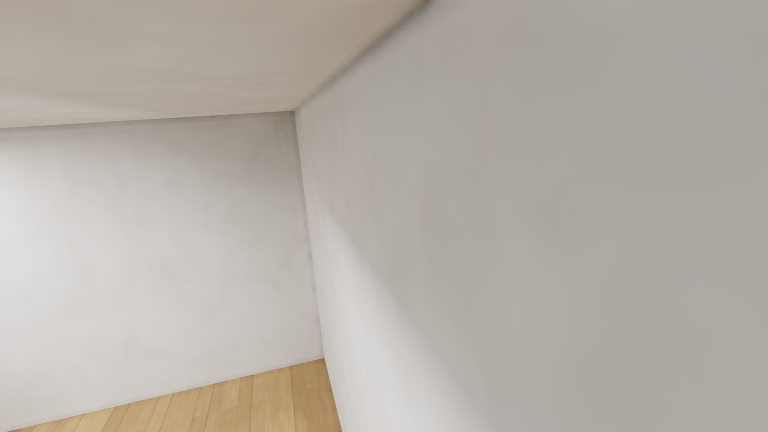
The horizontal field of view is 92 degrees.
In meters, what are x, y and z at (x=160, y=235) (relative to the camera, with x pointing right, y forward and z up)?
(-2.079, 3.494, -0.181)

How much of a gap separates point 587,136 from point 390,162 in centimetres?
55.0

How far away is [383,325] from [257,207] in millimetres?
2882

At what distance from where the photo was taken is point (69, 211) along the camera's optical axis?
3.249 m

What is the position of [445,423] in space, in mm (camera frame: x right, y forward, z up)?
(117, 717, -396)

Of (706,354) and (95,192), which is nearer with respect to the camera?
(706,354)

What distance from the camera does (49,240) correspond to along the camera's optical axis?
3.253 m

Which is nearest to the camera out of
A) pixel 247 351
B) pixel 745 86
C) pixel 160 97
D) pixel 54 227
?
pixel 745 86

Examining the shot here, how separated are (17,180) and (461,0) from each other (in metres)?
4.086

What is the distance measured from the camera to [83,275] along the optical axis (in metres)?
3.384

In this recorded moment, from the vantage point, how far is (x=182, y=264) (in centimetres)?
360.3

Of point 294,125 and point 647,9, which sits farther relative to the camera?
point 294,125

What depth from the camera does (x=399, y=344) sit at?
3.177ft

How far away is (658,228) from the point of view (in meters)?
0.257

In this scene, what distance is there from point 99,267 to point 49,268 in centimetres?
37.3

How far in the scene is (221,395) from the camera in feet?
12.324

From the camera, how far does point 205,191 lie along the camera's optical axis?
3523 millimetres

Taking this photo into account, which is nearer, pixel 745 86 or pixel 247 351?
pixel 745 86

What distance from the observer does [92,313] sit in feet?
11.390

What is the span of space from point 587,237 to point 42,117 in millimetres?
2958

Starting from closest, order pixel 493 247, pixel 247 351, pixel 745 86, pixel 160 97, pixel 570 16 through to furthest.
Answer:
pixel 745 86
pixel 570 16
pixel 493 247
pixel 160 97
pixel 247 351

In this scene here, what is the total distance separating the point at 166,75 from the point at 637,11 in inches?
44.38

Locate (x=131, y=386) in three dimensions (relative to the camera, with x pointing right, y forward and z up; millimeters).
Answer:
(-2495, 3711, -1685)
